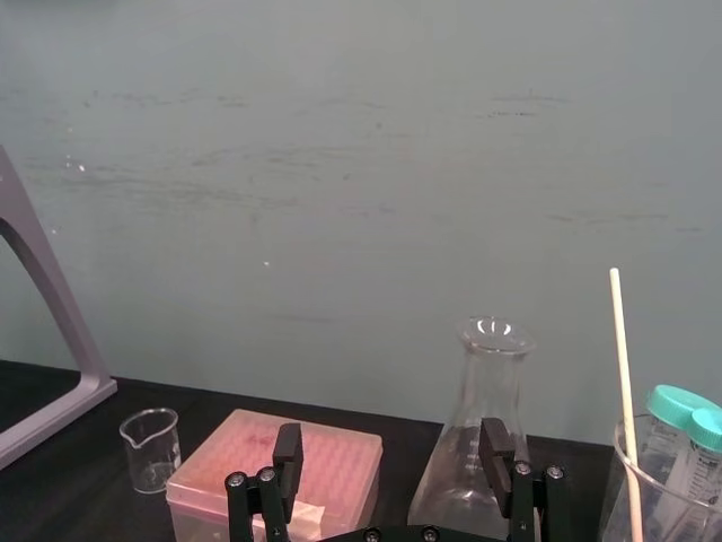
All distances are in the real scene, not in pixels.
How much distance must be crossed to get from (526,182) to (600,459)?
1.132ft

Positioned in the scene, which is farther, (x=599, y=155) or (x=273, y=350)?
(x=273, y=350)

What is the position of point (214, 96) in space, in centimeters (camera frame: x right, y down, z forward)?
(-21.4, -25.9, 62.9)

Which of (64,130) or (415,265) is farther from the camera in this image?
(64,130)

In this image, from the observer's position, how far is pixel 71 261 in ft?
2.528

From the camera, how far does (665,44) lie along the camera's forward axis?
49.9 cm

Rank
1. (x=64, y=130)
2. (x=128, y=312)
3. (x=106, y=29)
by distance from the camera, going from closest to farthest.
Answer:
(x=106, y=29), (x=64, y=130), (x=128, y=312)

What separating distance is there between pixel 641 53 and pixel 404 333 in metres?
0.462

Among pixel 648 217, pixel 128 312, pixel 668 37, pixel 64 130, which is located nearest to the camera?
pixel 668 37

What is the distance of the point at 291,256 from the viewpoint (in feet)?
2.225

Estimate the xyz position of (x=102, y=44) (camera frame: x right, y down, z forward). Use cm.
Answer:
(-38.4, -34.1, 64.1)

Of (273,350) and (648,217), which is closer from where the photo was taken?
(648,217)

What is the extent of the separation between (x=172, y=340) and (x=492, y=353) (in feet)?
2.244

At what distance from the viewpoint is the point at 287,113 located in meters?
0.614

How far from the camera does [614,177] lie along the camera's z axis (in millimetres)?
550

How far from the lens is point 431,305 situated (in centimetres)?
65.3

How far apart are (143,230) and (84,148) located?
6.15 inches

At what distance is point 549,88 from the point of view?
1.761 ft

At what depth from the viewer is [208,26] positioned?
60.1 centimetres

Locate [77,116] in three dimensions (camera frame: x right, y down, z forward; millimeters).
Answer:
(-448, -251, 685)

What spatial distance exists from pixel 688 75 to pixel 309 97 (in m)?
0.455

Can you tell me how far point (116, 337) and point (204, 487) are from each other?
2.123 ft

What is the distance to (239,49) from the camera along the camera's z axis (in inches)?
23.69
